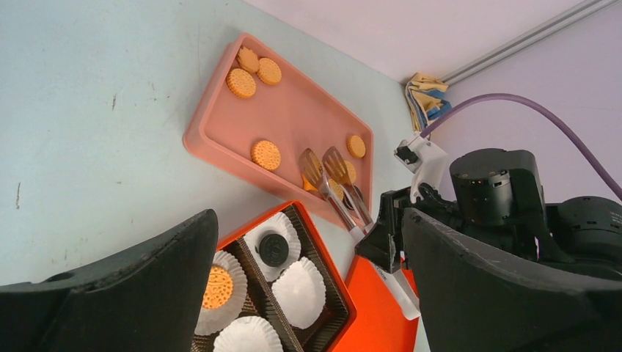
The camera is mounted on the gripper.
Q: What direction should the gripper shift laterally to get farther from the orange cookie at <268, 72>?
1) right 2) left
A: 1)
Q: Is the pale pink shallow tray at <292, 115> to be moved right or left in the image to line up with the gripper, which stays still?
1) left 2) right
A: 2)
Q: Would 90 cm of travel straight ahead put the fingertips short of the orange cookie?
1) No 2) Yes
A: 1)
